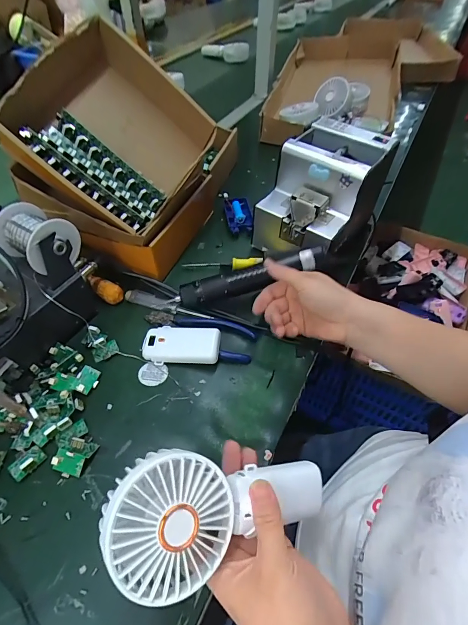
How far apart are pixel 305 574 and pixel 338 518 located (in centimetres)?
12.3

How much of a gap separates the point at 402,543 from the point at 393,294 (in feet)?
2.376

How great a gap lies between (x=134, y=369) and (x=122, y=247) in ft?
0.547

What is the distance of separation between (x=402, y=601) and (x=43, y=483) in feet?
1.044

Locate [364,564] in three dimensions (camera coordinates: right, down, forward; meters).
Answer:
(0.102, 0.197, 0.268)

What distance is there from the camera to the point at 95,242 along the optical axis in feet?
1.551

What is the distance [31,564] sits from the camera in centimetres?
29.5

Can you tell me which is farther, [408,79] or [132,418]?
[408,79]

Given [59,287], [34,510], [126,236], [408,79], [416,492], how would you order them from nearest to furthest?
1. [416,492]
2. [34,510]
3. [59,287]
4. [126,236]
5. [408,79]

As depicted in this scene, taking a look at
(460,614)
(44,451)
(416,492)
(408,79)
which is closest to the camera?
(460,614)

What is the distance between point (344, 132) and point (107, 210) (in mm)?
353

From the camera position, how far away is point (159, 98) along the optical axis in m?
0.481

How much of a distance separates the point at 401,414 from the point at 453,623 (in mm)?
801

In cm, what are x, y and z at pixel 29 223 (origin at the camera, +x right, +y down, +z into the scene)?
(-22.7, -9.8, 38.0)

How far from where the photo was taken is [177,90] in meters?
0.446

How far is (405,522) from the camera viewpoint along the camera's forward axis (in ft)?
0.827

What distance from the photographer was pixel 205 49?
3.675 feet

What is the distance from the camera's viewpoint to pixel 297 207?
0.471 meters

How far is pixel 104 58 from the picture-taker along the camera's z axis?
471 mm

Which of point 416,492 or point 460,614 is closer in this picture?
point 460,614

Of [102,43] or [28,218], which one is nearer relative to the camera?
[28,218]

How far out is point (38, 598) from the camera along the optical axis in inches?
11.08

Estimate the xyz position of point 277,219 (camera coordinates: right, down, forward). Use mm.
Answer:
(61, -130, 483)
